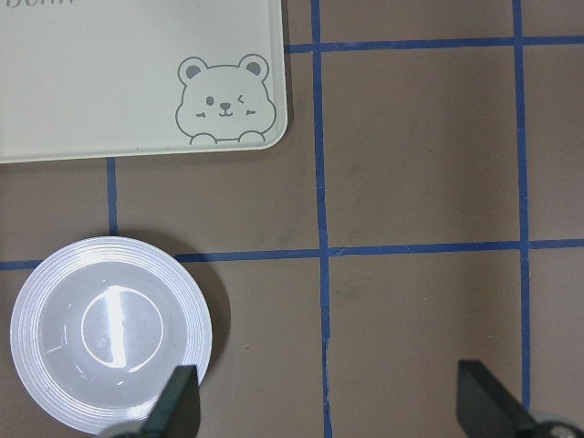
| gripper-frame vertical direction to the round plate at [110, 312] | down |
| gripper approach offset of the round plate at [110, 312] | 322 mm |
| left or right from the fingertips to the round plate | left |
